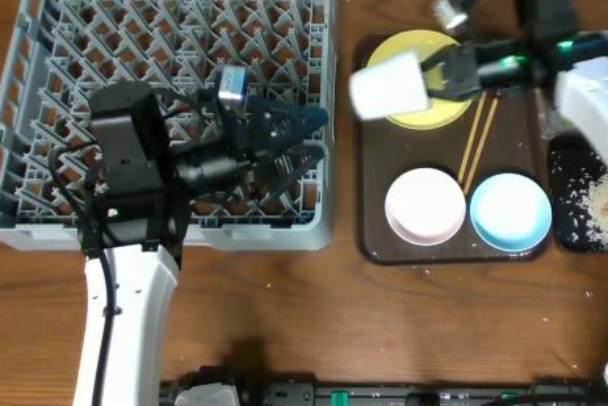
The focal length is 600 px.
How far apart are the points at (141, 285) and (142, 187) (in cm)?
11.3
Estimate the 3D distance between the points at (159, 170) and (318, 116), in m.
0.159
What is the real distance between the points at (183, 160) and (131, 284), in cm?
14.6
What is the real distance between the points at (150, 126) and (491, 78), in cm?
38.5
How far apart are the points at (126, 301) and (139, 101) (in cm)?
17.7
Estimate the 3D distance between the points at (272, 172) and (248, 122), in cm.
11.6
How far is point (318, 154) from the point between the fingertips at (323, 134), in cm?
4.5
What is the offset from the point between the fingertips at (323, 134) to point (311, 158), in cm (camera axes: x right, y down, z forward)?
-1.7, 2.5, 3.6
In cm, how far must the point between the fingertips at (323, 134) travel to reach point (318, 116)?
4.9
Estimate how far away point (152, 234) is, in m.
0.508
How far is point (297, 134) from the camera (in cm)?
58.5
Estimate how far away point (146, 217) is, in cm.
51.8
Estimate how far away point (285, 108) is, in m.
0.592
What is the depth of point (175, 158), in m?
0.589
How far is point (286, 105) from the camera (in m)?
0.594
